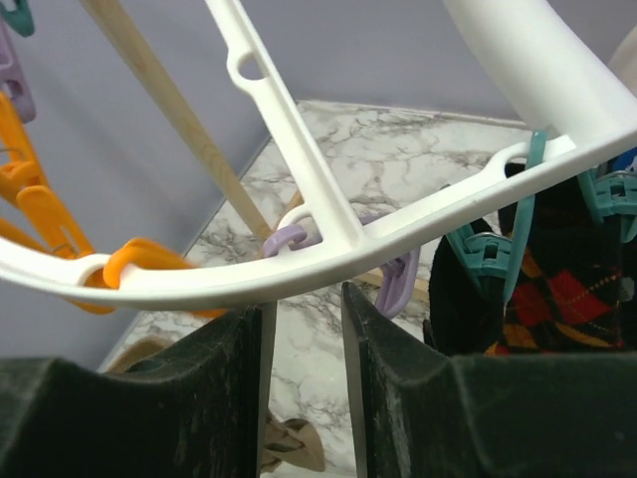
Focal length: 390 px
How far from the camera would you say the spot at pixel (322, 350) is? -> 20.0 in
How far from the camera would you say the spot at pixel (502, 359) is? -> 1.3 in
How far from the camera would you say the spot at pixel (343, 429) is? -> 17.7 in
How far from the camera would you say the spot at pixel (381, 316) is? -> 4.1 in
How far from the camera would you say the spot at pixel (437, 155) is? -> 24.7 in
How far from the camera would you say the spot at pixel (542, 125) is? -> 6.1 in
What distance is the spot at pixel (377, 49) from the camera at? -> 25.4 in
